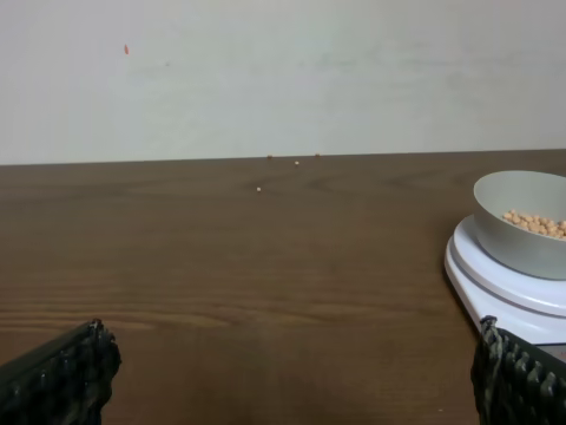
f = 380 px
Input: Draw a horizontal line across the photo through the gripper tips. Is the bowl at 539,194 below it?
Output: No.
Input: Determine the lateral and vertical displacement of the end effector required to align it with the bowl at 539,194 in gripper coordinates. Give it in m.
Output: The gripper should go 0.228 m to the right and 0.070 m down.
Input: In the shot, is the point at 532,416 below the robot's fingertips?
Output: Yes.
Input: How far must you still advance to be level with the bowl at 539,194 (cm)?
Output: It's 26.0 cm.
